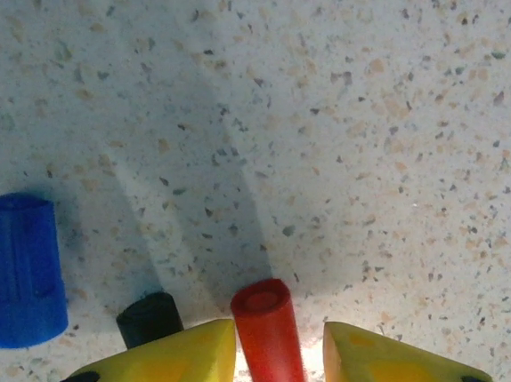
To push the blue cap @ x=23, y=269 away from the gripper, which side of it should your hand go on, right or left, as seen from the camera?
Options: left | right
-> right
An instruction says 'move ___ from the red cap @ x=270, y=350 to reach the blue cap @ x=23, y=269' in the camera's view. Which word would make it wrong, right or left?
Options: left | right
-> right
